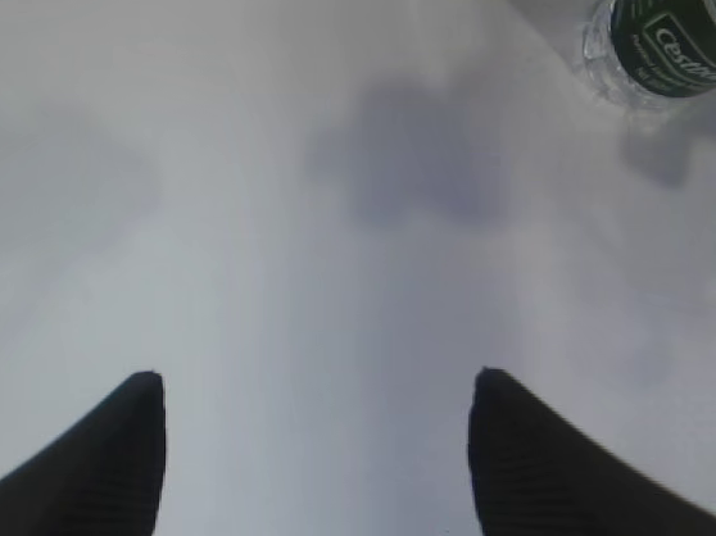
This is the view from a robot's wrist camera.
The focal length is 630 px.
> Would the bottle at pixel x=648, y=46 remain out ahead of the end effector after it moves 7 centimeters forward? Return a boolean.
true
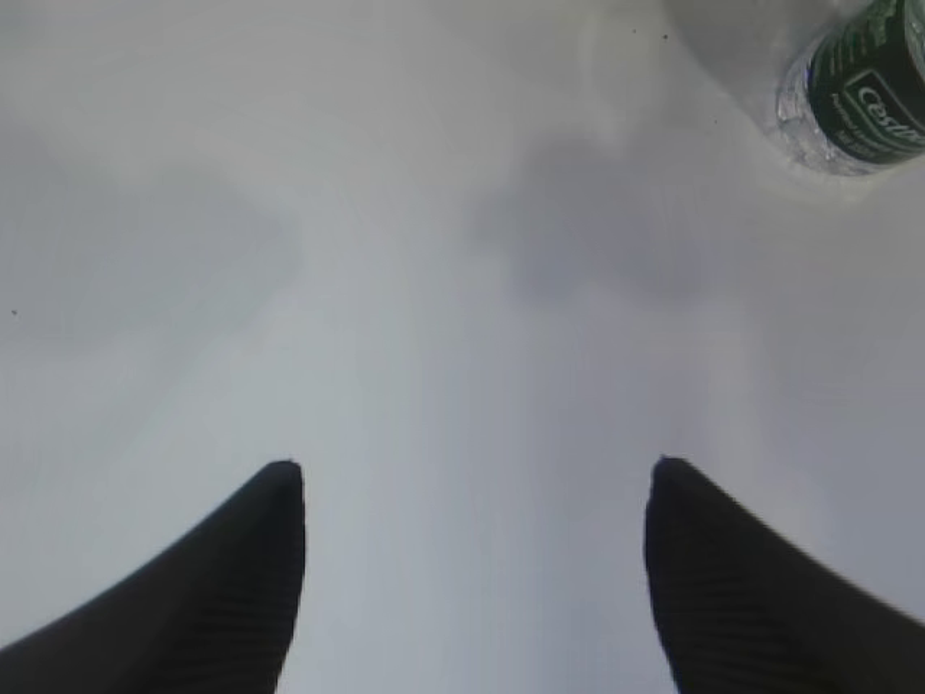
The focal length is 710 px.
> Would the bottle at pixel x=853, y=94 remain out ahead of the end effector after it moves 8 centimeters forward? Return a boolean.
true
